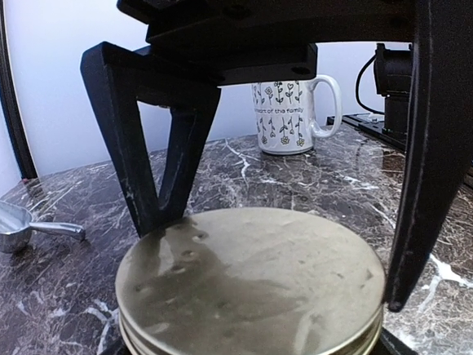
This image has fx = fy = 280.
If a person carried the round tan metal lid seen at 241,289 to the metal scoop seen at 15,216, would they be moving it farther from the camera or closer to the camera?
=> Farther.
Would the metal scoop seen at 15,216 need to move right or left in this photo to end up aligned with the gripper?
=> Right.
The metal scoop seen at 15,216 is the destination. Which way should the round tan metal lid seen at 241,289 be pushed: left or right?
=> Left.
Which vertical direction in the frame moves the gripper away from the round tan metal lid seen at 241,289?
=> Down.
